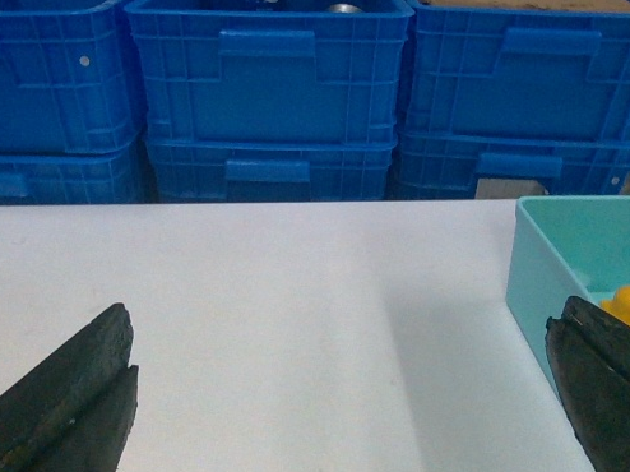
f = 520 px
is the blue box at (545, 245) on the gripper's right side
(yes/no) Answer: yes
Would the gripper still be short of the blue box at (545, 245) after advancing 50 centimetres in the direction it points? (yes/no) Answer: no
